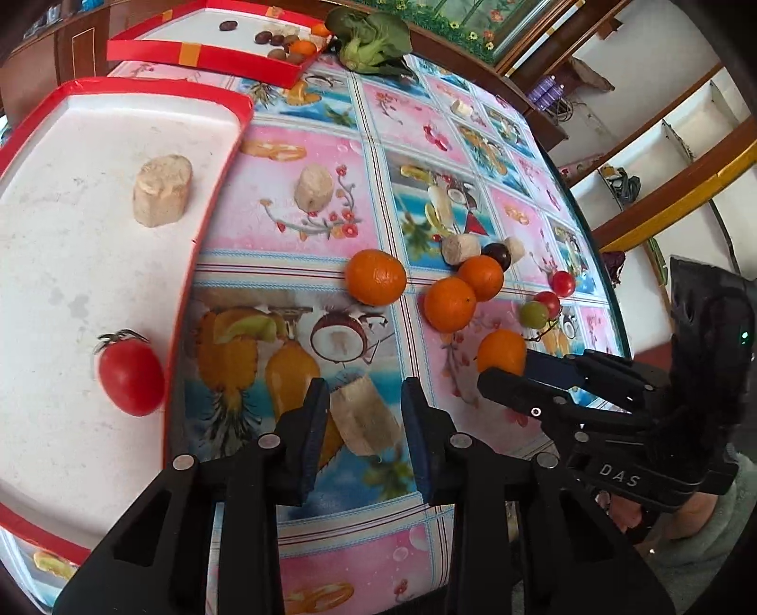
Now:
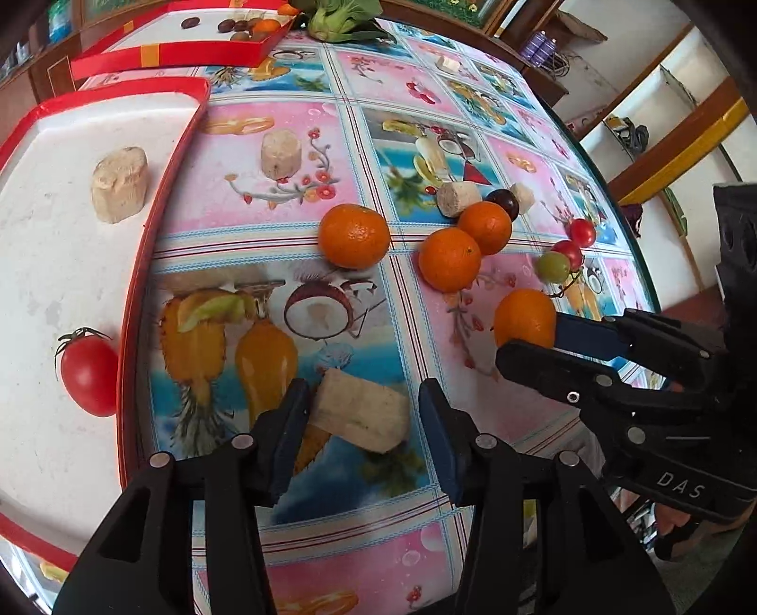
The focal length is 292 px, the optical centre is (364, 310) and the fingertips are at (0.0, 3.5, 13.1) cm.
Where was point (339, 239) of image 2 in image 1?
[367, 282]
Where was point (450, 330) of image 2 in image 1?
[443, 363]
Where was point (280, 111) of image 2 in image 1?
[311, 142]
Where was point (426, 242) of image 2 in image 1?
[431, 288]
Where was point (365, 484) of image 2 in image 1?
[366, 487]
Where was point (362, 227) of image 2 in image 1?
[387, 274]
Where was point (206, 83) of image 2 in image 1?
[250, 103]
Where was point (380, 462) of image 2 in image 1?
[379, 469]
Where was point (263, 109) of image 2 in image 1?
[296, 137]
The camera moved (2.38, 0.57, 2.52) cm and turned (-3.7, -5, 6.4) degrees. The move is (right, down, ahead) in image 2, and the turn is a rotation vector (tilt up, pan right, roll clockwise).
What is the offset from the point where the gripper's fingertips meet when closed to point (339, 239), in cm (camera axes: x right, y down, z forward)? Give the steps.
In image 1: (367, 282)
Lens distortion: small
With the camera's turn undone = (367, 282) rotated by (3.7, 5, -6.4) degrees = (388, 261)
Parallax in x = 388 − 339 = 49 px
Pixels from centre = 388 − 364 = 24 px
Depth = (focal length × move right − pixels from centre × move ahead) / parallax = (292 × 2.38 − 24 × 2.52) / 49 = (694.96 − 60.48) / 49 = 634.48 / 49 = 12.9 cm
Right of the camera = (x − centre x) × depth / focal length = (339 − 364) × 12.9 / 292 = -1.1 cm
Down from the camera = (y − centre y) × depth / focal length = (239 − 310) × 12.9 / 292 = -3.1 cm
From the fingertips = (right, down, depth) − fingertips = (-1.1, -3.1, 12.9) − (0.0, 3.5, 13.1) = (-1.1, -6.6, -0.2) cm
Between the fingers? no
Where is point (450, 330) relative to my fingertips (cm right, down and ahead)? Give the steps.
In image 1: (443, 363)
Lens distortion: small
With the camera's turn undone = (443, 363) rotated by (3.7, 5, -6.4) degrees = (475, 334)
Parallax in x = 475 − 450 = 25 px
Pixels from centre = 475 − 364 = 111 px
Depth = (focal length × move right − pixels from centre × move ahead) / parallax = (292 × 2.38 − 111 × 2.52) / 25 = (694.96 − 279.72) / 25 = 415.24 / 25 = 16.6 cm
Right of the camera ≈ 5.1 cm
Down from the camera ≈ 1.2 cm
From the fingertips = (right, down, depth) − fingertips = (5.1, 1.2, 16.6) − (0.0, 3.5, 13.1) = (5.1, -2.3, 3.5) cm
Between the fingers? no
